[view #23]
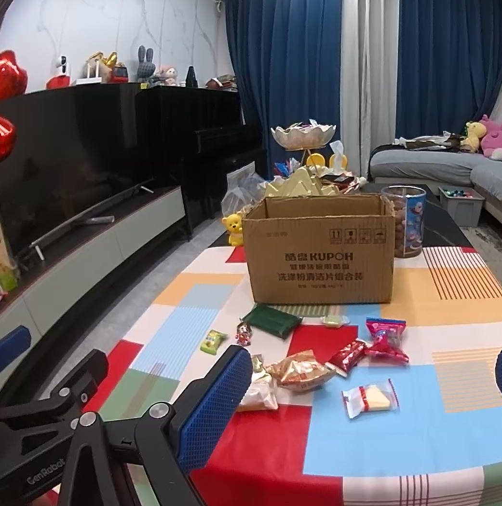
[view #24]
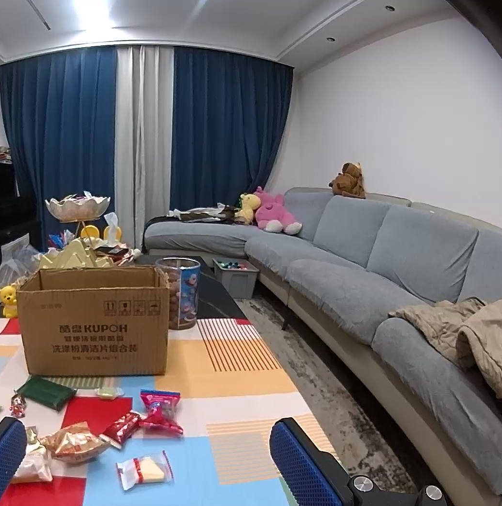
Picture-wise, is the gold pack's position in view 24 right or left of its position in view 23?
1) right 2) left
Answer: 2)
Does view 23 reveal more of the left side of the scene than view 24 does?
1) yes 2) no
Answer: 1)
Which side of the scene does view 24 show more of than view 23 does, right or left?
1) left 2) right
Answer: 2)
